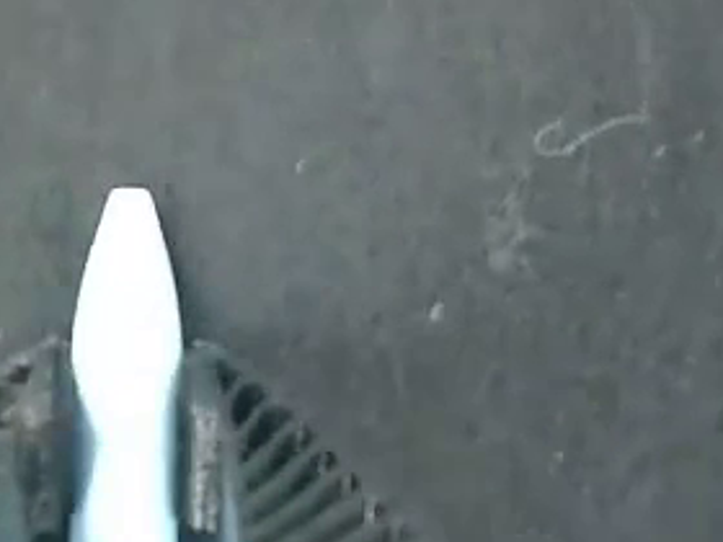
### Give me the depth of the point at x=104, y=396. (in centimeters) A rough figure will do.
11 cm.

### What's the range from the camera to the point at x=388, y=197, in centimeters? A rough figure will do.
12 cm.

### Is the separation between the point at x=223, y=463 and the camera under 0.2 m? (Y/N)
Y.

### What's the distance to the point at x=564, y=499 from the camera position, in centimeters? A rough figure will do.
13 cm.

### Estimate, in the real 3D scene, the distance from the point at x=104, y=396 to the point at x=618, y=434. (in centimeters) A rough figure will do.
6 cm.

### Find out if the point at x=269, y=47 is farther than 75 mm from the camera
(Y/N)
Y.

